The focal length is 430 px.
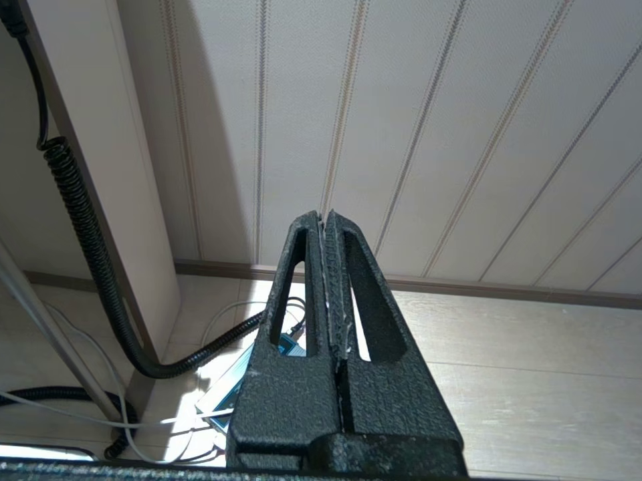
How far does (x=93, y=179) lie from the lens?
444mm

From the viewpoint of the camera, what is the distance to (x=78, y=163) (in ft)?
1.380

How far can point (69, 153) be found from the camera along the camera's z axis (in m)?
0.391

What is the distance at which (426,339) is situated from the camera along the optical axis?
0.903m

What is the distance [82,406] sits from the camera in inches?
28.58

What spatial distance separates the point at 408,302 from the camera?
954 mm

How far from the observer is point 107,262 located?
0.486 m

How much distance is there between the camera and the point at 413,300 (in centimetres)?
95.5
